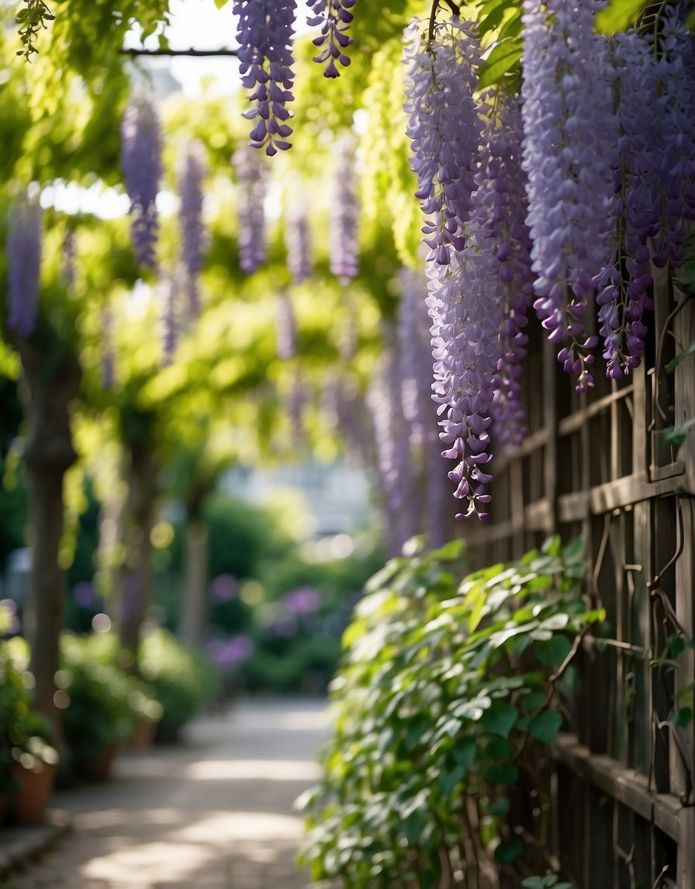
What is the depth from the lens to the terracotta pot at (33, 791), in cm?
615.6
